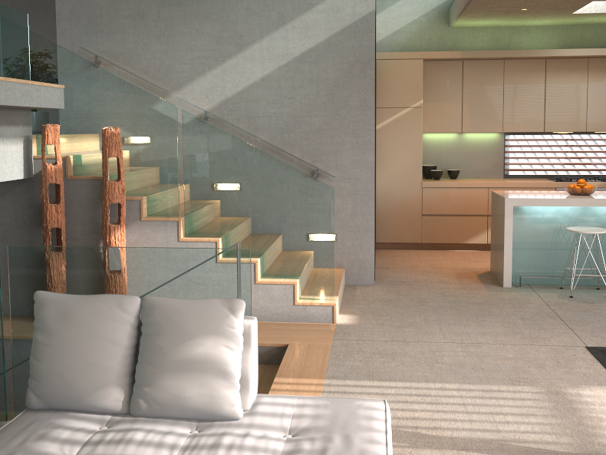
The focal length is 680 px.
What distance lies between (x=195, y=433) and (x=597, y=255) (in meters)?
5.32

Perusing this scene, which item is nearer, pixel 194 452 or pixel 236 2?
pixel 194 452

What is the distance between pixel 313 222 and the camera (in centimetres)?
561

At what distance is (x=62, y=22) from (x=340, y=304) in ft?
13.4

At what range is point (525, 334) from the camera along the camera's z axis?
5.31 metres

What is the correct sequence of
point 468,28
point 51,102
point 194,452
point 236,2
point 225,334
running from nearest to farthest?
point 194,452
point 225,334
point 51,102
point 236,2
point 468,28

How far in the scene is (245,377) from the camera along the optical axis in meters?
3.00

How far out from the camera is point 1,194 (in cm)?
579

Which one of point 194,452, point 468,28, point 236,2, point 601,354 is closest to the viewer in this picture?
point 194,452

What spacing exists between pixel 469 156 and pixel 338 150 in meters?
3.13

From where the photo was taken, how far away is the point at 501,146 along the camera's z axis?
9.22 meters

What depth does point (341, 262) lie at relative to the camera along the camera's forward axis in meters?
6.98

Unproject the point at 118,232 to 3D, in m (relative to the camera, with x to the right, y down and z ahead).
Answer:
(-1.50, 0.04, 5.52)

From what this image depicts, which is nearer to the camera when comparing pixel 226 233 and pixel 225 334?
pixel 225 334

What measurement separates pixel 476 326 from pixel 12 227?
398cm

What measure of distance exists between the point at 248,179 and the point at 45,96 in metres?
1.73

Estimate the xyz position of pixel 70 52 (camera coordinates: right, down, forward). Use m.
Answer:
(-1.96, -1.47, 5.63)

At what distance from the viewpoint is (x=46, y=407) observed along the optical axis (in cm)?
296

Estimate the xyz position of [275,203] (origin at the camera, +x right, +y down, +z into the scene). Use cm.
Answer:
(-23, -20, 562)

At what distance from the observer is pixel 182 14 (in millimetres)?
6793

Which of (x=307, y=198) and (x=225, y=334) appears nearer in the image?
(x=225, y=334)

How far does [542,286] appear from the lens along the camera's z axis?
687 cm

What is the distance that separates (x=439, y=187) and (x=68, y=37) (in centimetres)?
482
